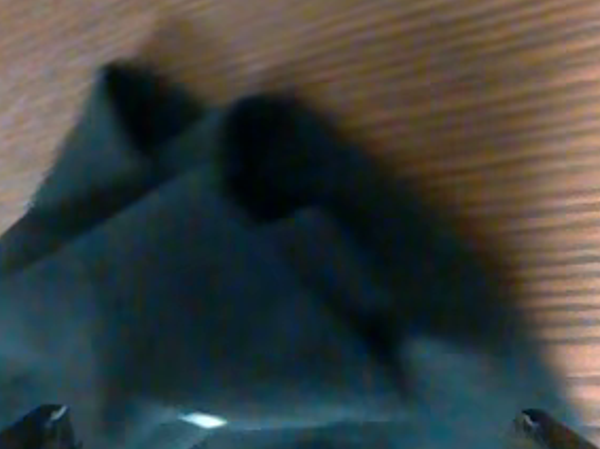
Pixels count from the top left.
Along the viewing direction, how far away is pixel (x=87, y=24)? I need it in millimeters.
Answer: Its depth is about 129 millimeters.
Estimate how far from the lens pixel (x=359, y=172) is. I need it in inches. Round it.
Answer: The depth is 5 inches.
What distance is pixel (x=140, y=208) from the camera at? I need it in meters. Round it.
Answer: Pixel (x=140, y=208) sits about 0.12 meters away.
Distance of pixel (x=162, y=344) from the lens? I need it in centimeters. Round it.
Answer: Roughly 12 centimeters from the viewpoint.
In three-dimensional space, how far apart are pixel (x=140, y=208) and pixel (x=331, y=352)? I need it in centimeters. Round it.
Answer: approx 4 centimeters
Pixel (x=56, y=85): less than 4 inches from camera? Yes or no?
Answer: No.
